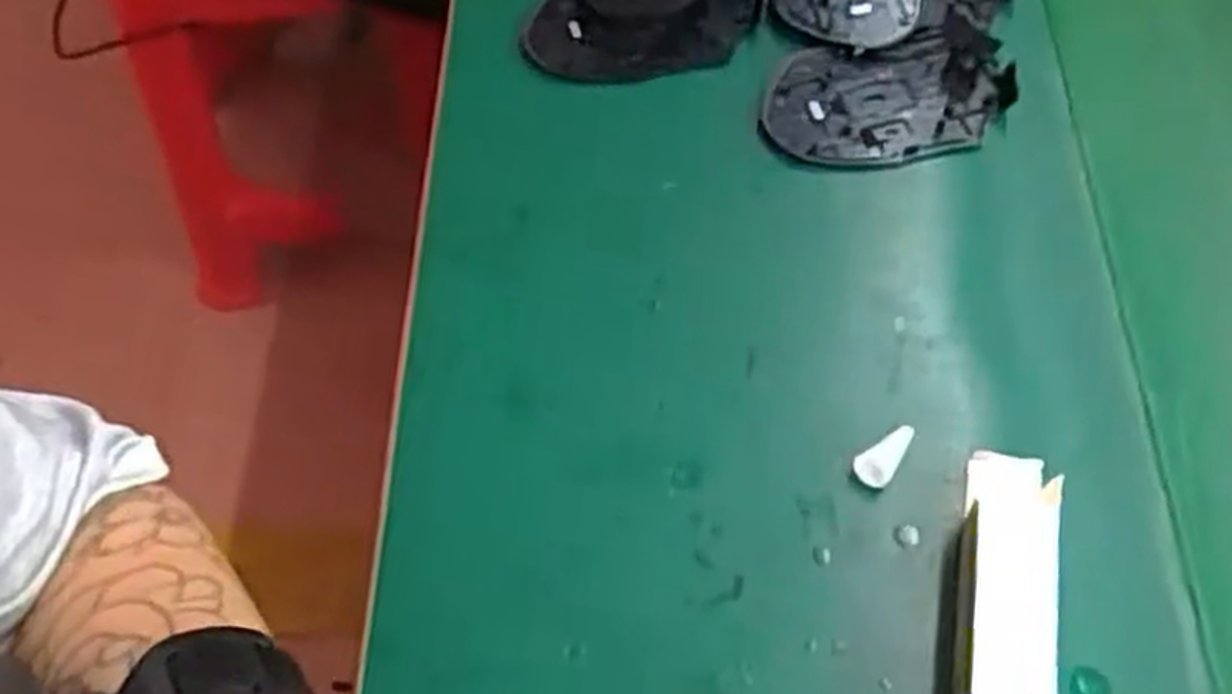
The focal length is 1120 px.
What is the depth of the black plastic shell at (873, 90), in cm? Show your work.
Edge pixels: (758, 126), (1016, 76)
True size ≈ 12.3 cm
Apparent size = √((1016 − 758)² + (126 − 76)²) = 263 px
Distance = focal length × true size / apparent size = 1120 × 12.3 / 263 = 52.4 cm
